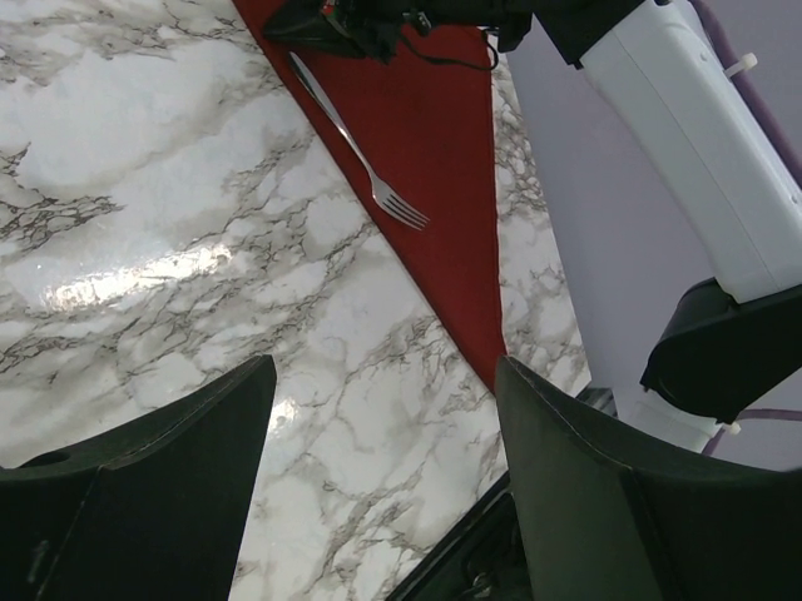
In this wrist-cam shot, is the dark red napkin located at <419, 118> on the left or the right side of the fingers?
right
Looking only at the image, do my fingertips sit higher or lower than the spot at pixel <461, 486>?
higher
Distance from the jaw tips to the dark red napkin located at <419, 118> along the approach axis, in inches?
16.5 in
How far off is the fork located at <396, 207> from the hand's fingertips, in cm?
36.0 cm
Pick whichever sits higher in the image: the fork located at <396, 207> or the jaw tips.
the fork located at <396, 207>
